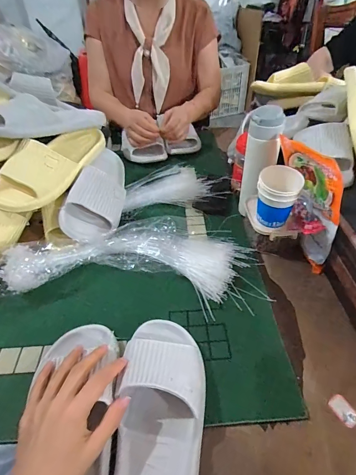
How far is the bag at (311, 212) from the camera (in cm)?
55.2
